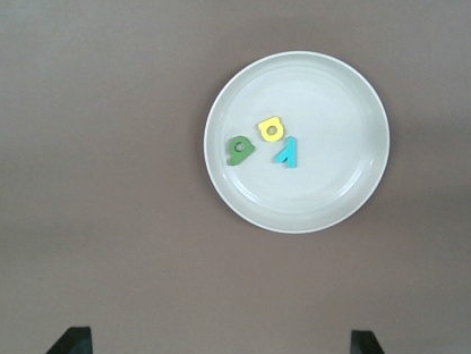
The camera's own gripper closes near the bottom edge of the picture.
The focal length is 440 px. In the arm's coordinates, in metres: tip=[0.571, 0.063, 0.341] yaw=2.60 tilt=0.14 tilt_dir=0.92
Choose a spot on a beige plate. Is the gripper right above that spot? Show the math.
Beige plate: pixel (343, 179)
Where the gripper would land: (245, 157)
Offset right in the image ≈ 0.110 m
Offset up in the image ≈ -0.027 m
Image right, in the arm's axes = (cos(yaw), sin(yaw)) = (cos(2.60), sin(2.60)) = (-0.857, 0.516)
Image up, in the arm's axes = (-sin(yaw), cos(yaw)) = (-0.516, -0.857)
Move = offset right × image right + offset up × image up = 0.110 × (-0.857, 0.516) + (-0.027) × (-0.516, -0.857) = (-0.080, 0.080) m
New position = tip + move = (0.571, 0.063) + (-0.080, 0.080) = (0.491, 0.143) m
Distance to move = √((-0.080)² + 0.080²) = 0.113 m
Lined up (within 0.02 m)? 0.113 ≥ 0.02, so no
